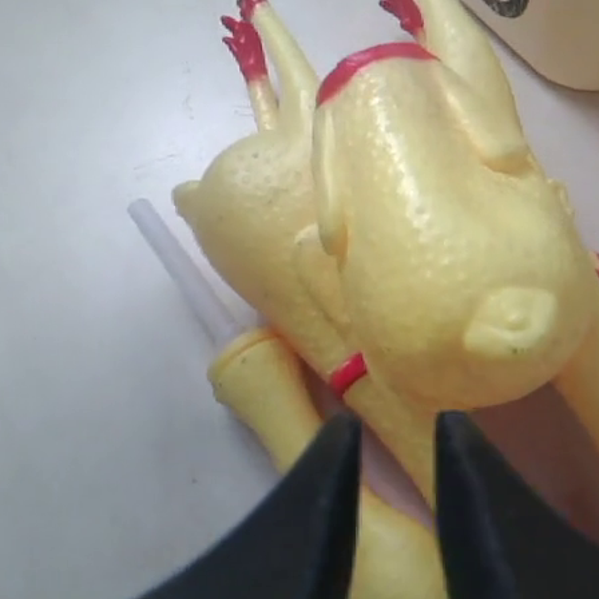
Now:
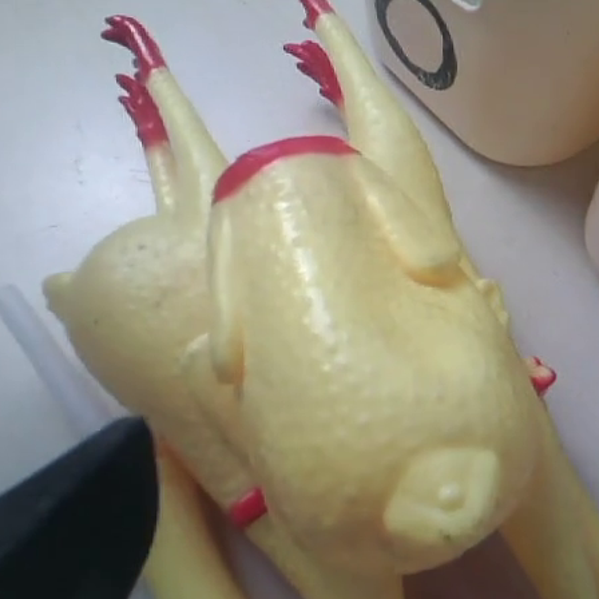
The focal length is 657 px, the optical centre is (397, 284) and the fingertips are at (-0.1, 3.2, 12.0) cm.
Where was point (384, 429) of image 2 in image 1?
[463, 269]
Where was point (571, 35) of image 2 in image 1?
out of view
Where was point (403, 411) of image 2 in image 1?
[478, 255]
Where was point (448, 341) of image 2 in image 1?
[516, 209]
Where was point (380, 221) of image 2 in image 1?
[458, 116]
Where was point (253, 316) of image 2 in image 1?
[353, 193]
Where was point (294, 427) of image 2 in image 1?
[391, 272]
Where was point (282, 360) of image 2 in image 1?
[380, 223]
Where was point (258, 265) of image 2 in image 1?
[357, 151]
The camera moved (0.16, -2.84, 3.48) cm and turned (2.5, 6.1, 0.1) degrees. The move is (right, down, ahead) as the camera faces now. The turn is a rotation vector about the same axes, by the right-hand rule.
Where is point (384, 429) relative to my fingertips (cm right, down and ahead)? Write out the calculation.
Match in image 1: (463, 269)
Lens distortion: small
With the camera's turn undone = (463, 269) rotated by (-2.5, -6.1, -0.1) degrees = (393, 298)
Parallax in y = 298 - 429 = -131 px
Pixels from centre = 298 - 284 = 14 px
Depth = (focal length × move down - pixels from centre × move ahead) / parallax = (657 × (-2.84) - 14 × 3.48) / (-131) = (-1865.88 - 48.72) / (-131) = -1914.6 / (-131) = 14.6 cm
Right of the camera = (x - centre x) × depth / focal length = (384 - 397) × 14.6 / 657 = -0.3 cm
Down from the camera = (y - centre y) × depth / focal length = (429 - 284) × 14.6 / 657 = 3.2 cm
From the fingertips = (right, down, depth) - fingertips = (-0.3, 3.2, 14.6) - (-0.1, 3.2, 12.0) = (-0.2, 0.0, 2.6) cm
Between the fingers? no
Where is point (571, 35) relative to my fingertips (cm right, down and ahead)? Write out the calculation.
Match in image 1: out of view, so can't triangulate
Depth ≈ 25.9 cm
Right of the camera = (x - centre x) × depth / focal length = (571 - 397) × 25.9 / 657 = 6.9 cm
Down from the camera = (y - centre y) × depth / focal length = (35 - 284) × 25.9 / 657 = -9.8 cm
From the fingertips = (right, down, depth) - fingertips = (6.9, -9.8, 25.9) - (-0.1, 3.2, 12.0) = (7.0, -13.0, 13.9) cm
Between the fingers? no
